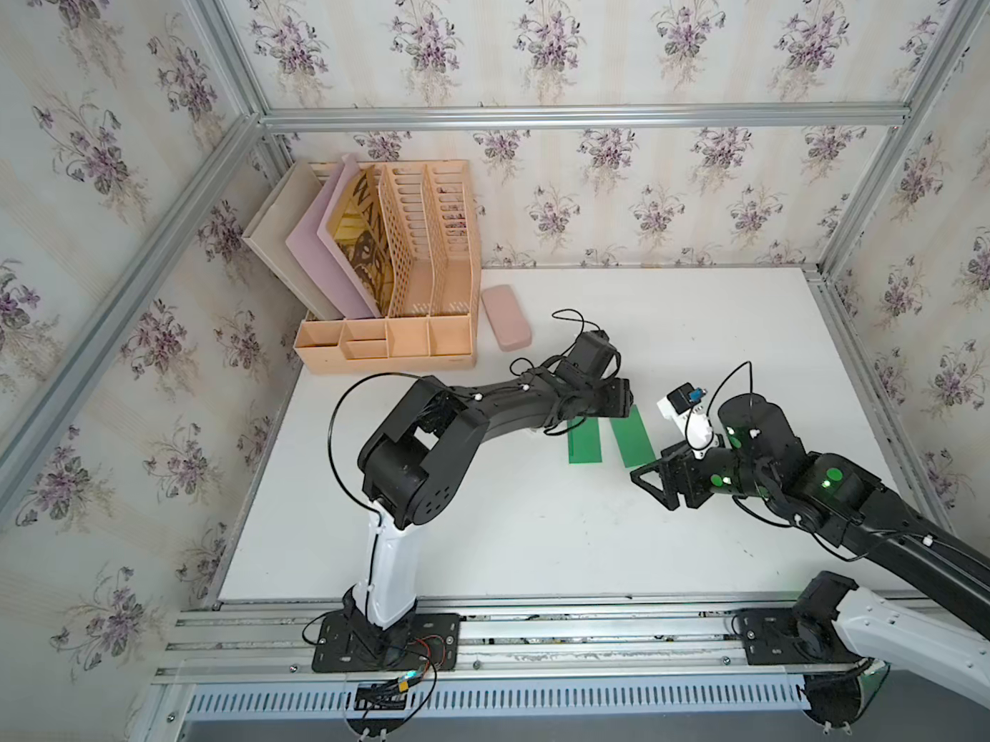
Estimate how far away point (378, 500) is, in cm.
55.5
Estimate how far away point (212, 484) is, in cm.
85.2
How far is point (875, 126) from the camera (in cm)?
102.1
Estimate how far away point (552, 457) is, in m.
0.929
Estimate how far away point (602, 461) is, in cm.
93.1
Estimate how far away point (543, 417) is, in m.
0.685
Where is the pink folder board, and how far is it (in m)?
(312, 234), 0.869 m
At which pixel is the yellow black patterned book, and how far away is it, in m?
(358, 226), 1.000 m
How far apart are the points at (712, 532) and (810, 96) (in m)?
0.802
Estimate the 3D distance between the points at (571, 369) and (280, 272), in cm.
54.8
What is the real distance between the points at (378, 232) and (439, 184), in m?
0.161
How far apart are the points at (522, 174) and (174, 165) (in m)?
0.592
